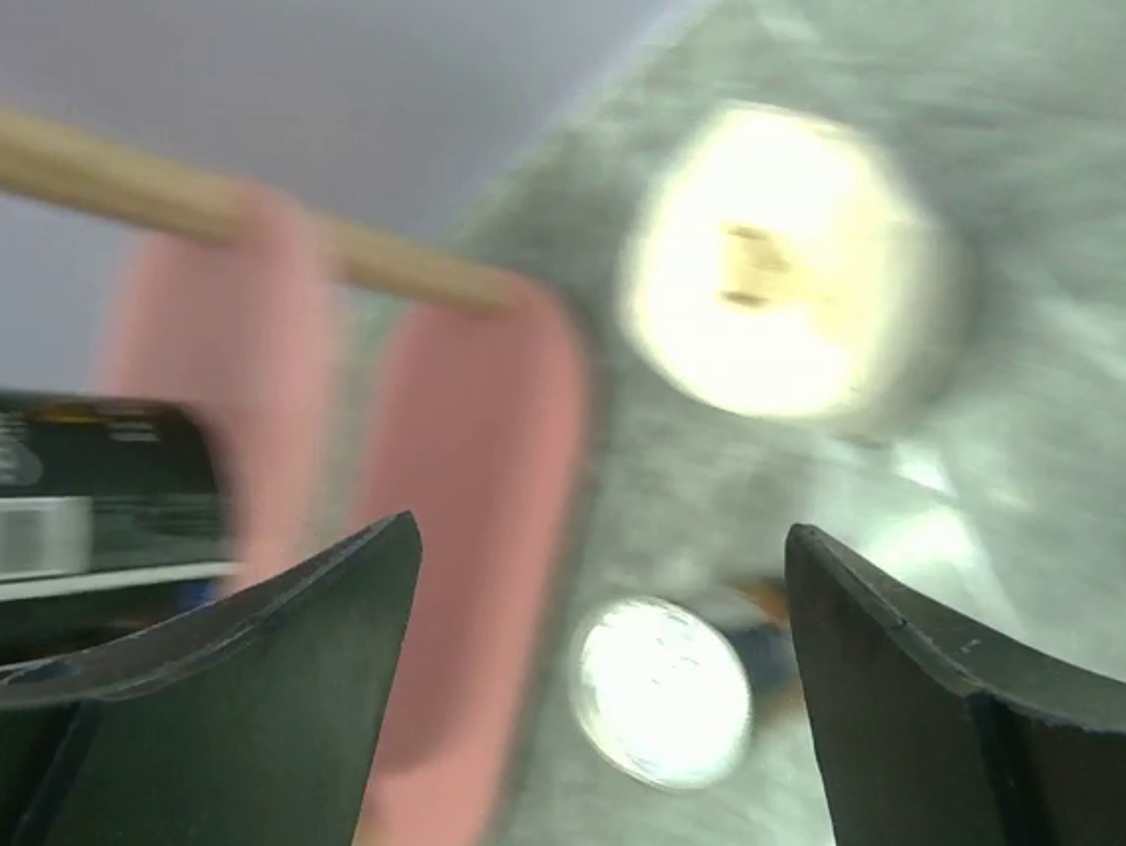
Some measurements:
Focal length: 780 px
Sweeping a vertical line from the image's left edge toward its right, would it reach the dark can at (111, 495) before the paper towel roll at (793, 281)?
Yes.
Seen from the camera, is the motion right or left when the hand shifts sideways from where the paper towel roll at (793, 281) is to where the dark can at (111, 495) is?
Left.
